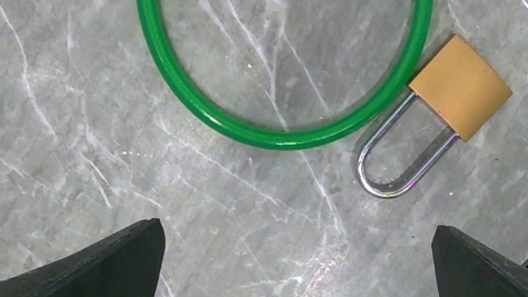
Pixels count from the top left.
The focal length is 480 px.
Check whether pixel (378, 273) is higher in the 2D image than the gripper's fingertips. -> no
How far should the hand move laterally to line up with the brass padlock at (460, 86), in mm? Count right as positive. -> 98
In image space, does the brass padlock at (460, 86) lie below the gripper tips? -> no
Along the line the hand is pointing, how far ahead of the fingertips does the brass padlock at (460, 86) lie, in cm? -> 16
